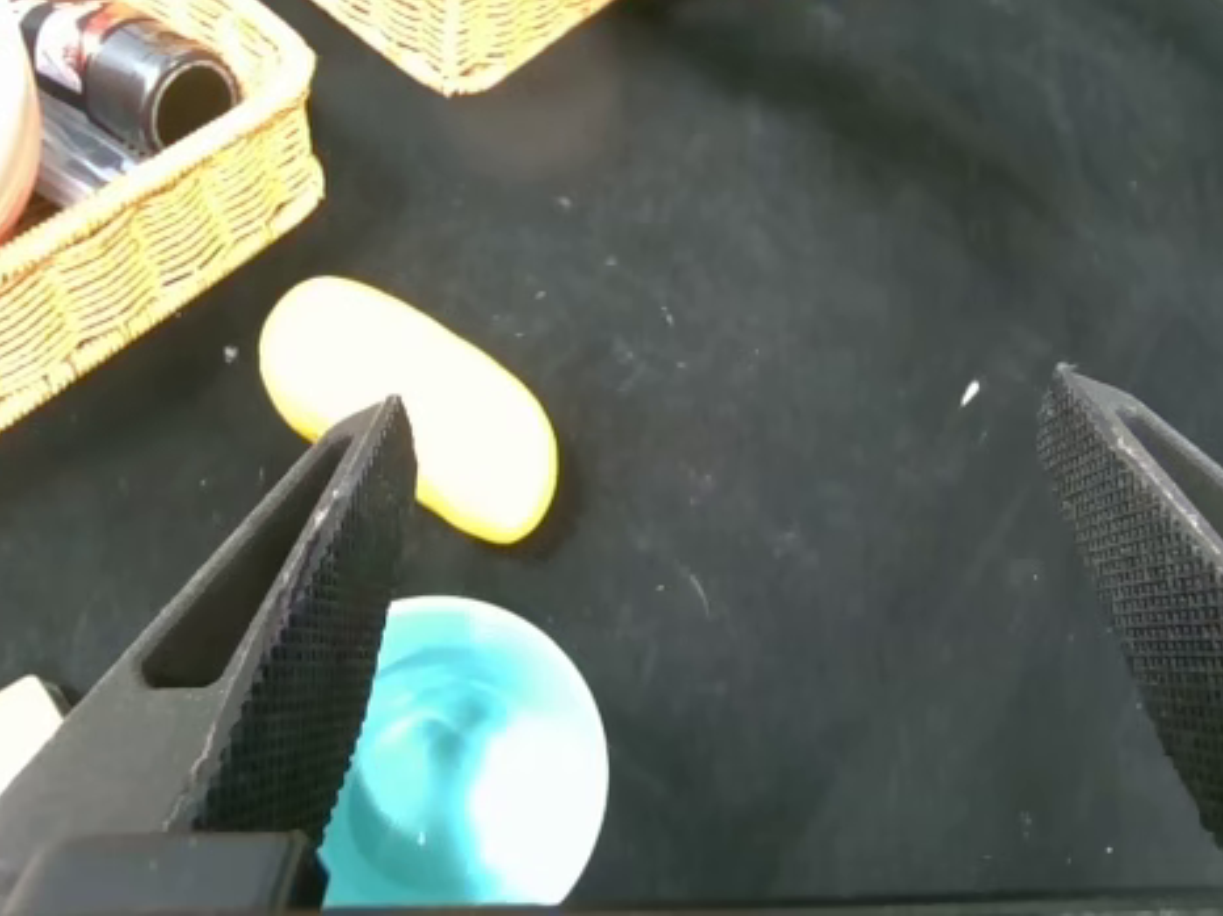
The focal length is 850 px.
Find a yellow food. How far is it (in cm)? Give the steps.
Location: (355, 350)
Edge pixels: (269, 320), (554, 488)
Apparent span = √((554 - 269)² + (488 - 320)²) = 331 px
Real span ≈ 11.2 cm
Depth = focal length · real span / apparent span = 850 · 11.2 / 331 = 28.8 cm
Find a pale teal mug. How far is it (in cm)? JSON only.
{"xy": [468, 814], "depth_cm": 26.2}
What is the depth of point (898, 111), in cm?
47.0
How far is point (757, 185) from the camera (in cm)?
42.1
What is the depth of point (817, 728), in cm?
30.5
